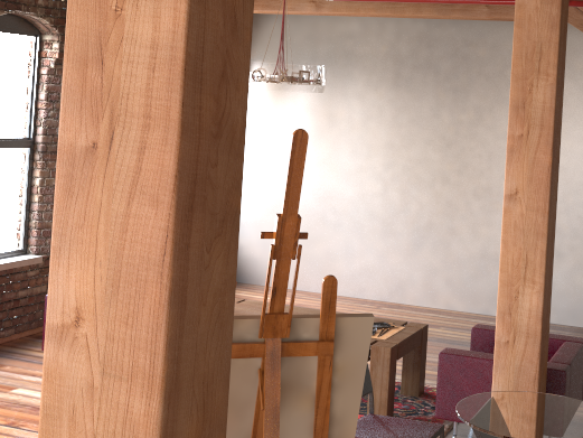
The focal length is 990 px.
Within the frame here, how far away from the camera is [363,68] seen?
1142 centimetres

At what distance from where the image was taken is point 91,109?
209cm

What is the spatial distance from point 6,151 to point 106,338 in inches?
285

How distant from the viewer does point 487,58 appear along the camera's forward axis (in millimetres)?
10790

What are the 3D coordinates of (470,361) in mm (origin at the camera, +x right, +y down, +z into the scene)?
(1197, 944, 6696)

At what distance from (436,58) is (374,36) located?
808mm

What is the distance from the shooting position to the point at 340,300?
1148cm

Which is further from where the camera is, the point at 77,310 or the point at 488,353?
the point at 488,353

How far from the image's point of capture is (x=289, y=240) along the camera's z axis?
2983 millimetres

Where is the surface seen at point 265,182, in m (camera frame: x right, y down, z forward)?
(-0.31, -0.45, 12.06)

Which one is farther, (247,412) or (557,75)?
(557,75)

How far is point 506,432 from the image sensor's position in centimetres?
414

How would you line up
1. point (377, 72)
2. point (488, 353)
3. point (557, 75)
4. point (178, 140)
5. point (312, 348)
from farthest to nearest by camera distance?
point (377, 72)
point (488, 353)
point (557, 75)
point (312, 348)
point (178, 140)

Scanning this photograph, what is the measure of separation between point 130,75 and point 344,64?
379 inches

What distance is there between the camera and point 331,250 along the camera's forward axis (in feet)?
38.6

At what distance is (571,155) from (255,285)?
161 inches

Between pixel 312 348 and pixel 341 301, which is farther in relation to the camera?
pixel 341 301

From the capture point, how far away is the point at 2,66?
883cm

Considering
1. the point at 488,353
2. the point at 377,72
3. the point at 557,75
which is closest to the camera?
the point at 557,75

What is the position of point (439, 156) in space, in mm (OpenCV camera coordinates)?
(1667, -700, 11127)

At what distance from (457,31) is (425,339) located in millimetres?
4407

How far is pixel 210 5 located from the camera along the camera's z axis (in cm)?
206

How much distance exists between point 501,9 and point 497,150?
7.39 ft
